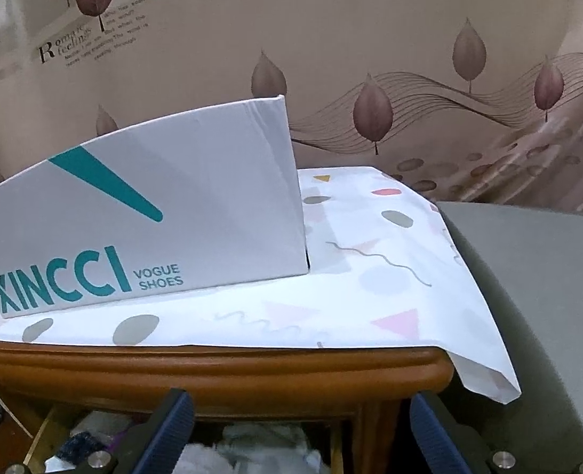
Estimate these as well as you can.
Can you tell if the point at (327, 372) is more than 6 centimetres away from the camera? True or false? true
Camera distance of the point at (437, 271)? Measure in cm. 22.1 centimetres
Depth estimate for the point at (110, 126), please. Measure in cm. 49.8 centimetres
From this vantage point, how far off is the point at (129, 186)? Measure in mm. 180 millimetres
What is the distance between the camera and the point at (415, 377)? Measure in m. 0.140 metres
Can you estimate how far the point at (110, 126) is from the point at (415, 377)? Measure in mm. 589 millimetres
